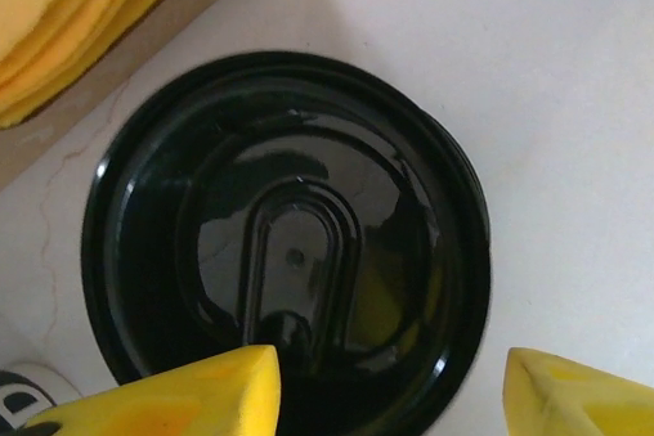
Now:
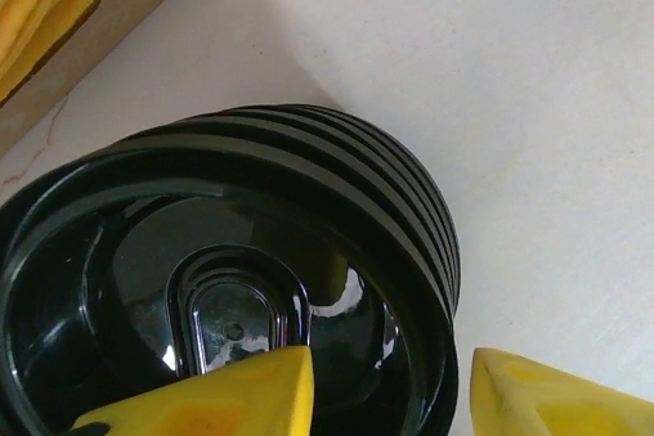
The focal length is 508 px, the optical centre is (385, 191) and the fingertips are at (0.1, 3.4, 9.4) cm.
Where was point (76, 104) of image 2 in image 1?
[139, 84]
